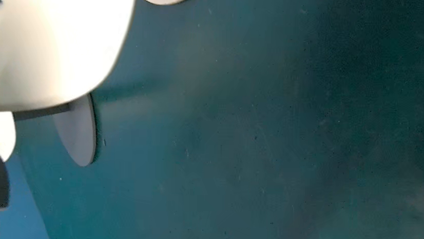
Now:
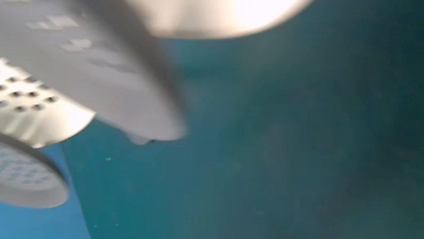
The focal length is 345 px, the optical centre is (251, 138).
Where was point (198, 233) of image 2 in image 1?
out of view
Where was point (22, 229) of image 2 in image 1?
out of view
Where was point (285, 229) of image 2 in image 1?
out of view
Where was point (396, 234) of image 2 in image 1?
out of view
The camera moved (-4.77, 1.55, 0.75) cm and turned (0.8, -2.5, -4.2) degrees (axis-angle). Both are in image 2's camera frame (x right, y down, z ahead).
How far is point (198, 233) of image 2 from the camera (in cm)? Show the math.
Same point in image 1: out of view, so can't triangulate
Estimated depth ≈ 34.1 cm
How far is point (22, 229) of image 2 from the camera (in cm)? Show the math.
Same point in image 1: out of view, so can't triangulate
Estimated depth ≈ 65.1 cm
